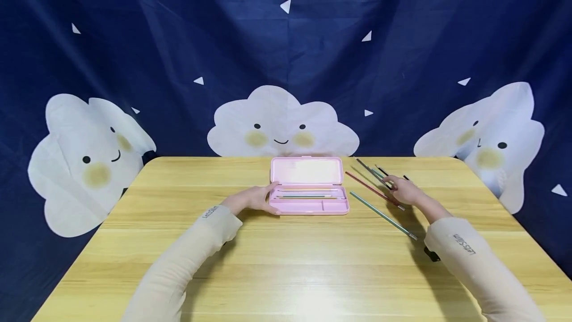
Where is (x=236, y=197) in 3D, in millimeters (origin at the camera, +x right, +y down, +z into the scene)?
(-112, 88, 450)

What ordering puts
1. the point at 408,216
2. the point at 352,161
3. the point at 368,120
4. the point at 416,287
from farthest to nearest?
the point at 352,161, the point at 368,120, the point at 408,216, the point at 416,287

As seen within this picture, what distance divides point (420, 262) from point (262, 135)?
50.5 cm

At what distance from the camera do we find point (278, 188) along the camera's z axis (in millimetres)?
572

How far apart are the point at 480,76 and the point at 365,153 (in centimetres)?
32.9

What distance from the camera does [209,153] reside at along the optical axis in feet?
2.24

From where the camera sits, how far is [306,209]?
51.8 centimetres

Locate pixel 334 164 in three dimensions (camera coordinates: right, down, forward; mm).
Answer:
(131, 11, 595)

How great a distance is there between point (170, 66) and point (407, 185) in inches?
24.38

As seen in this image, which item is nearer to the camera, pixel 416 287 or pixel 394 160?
pixel 416 287

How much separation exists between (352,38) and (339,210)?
1.393ft

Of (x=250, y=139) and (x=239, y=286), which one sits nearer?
(x=239, y=286)

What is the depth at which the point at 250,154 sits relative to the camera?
2.202ft

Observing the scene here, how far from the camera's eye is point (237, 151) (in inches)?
26.31

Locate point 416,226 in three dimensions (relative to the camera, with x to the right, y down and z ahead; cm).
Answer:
(30.0, 17.1, 48.9)

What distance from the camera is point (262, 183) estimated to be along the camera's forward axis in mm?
581

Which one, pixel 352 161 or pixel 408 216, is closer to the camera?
pixel 408 216

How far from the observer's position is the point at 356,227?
49.1 cm

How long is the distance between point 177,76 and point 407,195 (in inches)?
23.89

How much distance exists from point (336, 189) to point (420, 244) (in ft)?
0.74

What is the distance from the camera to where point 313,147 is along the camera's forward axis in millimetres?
649

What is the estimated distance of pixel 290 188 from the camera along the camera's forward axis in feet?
1.86

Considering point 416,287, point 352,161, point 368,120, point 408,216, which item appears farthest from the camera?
point 352,161
